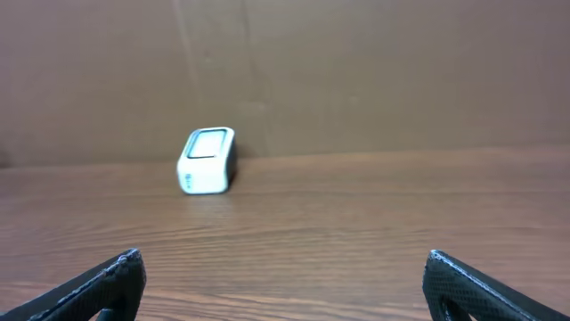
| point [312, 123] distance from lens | 61.7 cm |
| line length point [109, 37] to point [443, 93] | 70.3 cm |
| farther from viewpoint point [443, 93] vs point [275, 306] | point [443, 93] |
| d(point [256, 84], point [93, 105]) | 42.5 cm |
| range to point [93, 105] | 70.7 cm |
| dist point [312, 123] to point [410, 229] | 31.0 cm |
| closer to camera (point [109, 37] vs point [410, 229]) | point [410, 229] |
